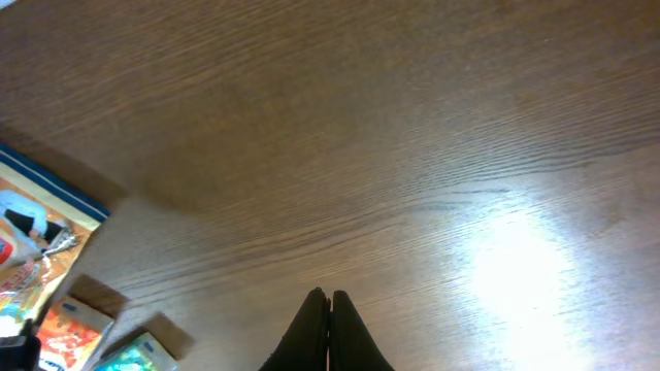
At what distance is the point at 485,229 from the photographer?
308 mm

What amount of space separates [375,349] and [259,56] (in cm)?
24.7

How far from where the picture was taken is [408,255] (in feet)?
1.04

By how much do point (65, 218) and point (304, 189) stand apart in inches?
7.89

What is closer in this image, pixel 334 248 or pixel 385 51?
pixel 385 51

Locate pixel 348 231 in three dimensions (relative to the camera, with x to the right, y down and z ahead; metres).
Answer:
(0.019, 0.043, 0.308)

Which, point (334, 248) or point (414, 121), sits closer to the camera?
point (414, 121)

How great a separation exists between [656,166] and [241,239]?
1.222 ft

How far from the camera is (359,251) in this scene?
1.034 ft

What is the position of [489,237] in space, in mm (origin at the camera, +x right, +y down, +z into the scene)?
(151, 49, 310)

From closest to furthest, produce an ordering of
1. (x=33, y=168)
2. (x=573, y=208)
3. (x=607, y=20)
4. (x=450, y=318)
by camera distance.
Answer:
(x=607, y=20), (x=33, y=168), (x=573, y=208), (x=450, y=318)

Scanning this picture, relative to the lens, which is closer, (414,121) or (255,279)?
(414,121)

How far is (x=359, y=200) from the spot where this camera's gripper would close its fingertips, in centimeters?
20.7

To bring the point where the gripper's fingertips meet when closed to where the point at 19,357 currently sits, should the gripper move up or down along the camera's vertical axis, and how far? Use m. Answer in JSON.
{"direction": "down", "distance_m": 0.080}

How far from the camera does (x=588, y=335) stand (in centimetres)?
34.6

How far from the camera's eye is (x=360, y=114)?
27.5cm

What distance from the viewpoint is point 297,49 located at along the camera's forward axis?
0.26 m

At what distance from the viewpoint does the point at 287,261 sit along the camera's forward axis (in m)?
0.32

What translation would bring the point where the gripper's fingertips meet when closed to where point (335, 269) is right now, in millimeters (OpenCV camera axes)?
(8, 47, 226)

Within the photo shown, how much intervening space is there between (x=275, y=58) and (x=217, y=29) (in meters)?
0.05

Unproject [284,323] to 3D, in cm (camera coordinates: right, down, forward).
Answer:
(-4.4, 14.2, 34.1)

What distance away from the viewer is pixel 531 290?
1.077ft

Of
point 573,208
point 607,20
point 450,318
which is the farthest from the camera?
point 450,318

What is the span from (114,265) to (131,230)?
0.04 m

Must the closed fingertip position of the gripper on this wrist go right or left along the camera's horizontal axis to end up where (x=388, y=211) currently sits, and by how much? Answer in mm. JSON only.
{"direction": "right", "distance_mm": 55}

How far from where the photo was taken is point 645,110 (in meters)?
0.27

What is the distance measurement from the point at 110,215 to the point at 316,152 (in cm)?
19.8
